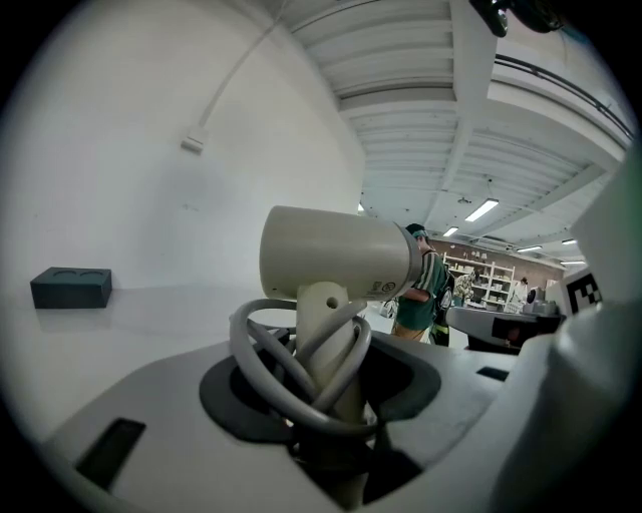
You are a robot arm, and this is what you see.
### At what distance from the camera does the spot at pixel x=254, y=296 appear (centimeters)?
81.9 centimeters

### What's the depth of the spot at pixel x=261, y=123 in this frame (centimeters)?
61.7 centimeters

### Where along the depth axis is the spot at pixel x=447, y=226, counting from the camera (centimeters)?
433.0 centimeters

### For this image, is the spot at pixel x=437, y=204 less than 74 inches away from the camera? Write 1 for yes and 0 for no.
0

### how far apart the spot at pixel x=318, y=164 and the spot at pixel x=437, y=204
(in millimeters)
3471 millimeters

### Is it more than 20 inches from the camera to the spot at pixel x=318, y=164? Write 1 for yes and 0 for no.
1

